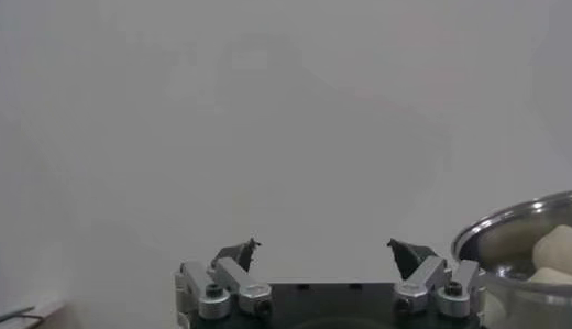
Query: What's the camera depth reading for the surface at 246,13?
Result: That's 63.6cm.
Query: What's the camera depth reading for the surface at 508,325?
Result: Around 30.9cm.
Query: The surface at 564,281 and the surface at 328,212: which one is nearer to the camera?
Result: The surface at 564,281 is closest.
Query: The surface at 328,212 from the surface at 564,281, distance?
Result: ~38.5cm
Query: How far does the surface at 441,117 lie from the point of view of this shot?
Result: Roughly 62.4cm from the viewpoint.
Query: For this image, determine the depth of the surface at 162,294.
Result: Looks like 69.4cm.
Query: Under 50cm from the camera, the surface at 26,0? (yes/no)
Result: No.
Query: Length of the straight line joining the surface at 162,294 and the surface at 26,0?
Result: Looks like 58.3cm.
